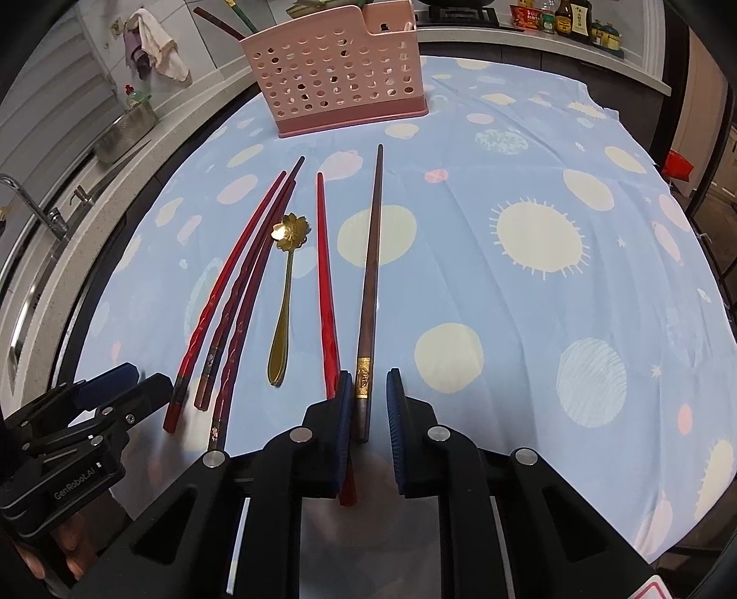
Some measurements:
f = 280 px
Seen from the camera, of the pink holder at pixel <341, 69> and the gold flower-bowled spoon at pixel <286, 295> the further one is the pink holder.
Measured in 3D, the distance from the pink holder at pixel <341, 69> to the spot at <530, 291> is 278 mm.
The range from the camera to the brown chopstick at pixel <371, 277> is 164 mm.
